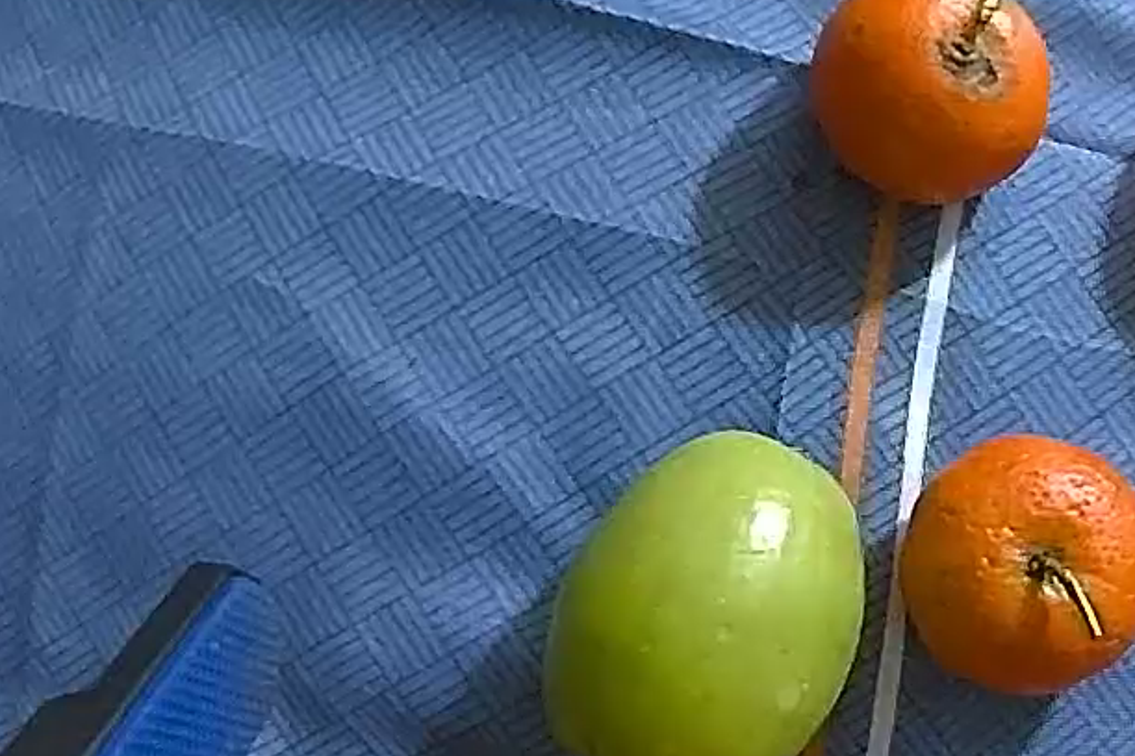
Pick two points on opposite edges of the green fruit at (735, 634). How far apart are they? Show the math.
Real span ≈ 3.5 cm
Opposite edges: (585, 544), (838, 696)
Apparent span = √((838 - 585)² + (696 - 544)²) = 295 px
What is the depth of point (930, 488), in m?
0.143
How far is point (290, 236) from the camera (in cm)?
16.1
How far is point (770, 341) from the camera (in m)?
0.159
